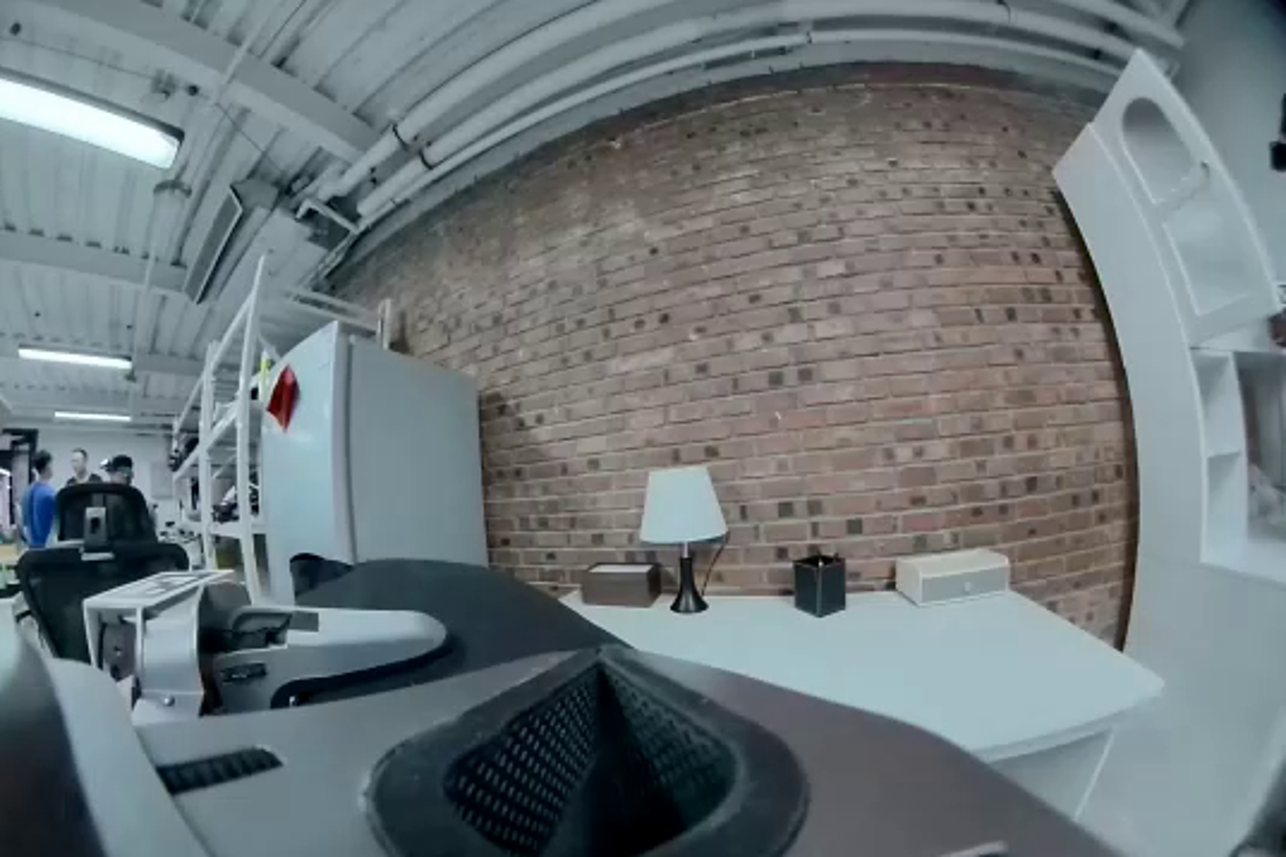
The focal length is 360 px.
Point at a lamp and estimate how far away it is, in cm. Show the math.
Pixel: (683, 513)
Edge pixels: (643, 539), (710, 539)
Size in pixels = 710 − 643 = 67 px
Real size ≈ 15.7 cm
Distance from the camera = focal length × real size ÷ size in pixels = 360 × 15.7 ÷ 67 = 84.4 cm
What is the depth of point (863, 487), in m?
0.824
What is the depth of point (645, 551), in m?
1.073
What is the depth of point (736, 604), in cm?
88.7
